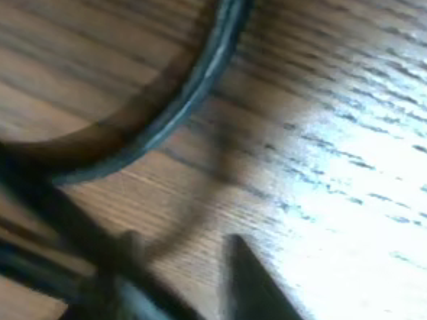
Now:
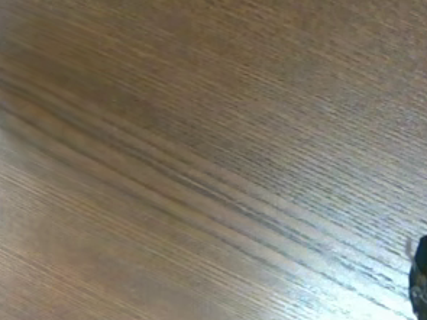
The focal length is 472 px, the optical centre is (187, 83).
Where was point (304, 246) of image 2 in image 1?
[4, 47]
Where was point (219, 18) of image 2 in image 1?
out of view
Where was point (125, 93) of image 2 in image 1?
out of view
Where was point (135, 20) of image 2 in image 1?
out of view
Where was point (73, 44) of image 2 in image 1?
out of view
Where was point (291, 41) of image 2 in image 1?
out of view
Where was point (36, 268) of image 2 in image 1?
out of view
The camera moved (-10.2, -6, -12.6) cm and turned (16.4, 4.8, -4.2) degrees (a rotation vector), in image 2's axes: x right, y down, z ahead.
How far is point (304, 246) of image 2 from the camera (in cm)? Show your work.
Match in image 1: (4, 47)
Lens distortion: small
Corrected for the turn = (4, 47) rotated by (-16.4, -4.8, 4.2) degrees = (-48, 169)
Parallax in x = -48 - 304 = -352 px
Pixels from centre = -48 - 187 = -235 px
Depth = (focal length * move right - pixels from centre * move ahead) / parallax = (472 * (-10.2) - (-235) * (-12.6)) / (-352) = (-4814.4 - 2961) / (-352) = -7775.4 / (-352) = 22.1 cm
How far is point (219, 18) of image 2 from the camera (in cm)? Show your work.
Match in image 1: out of view, so can't triangulate
Depth by eye ~ 20.1 cm
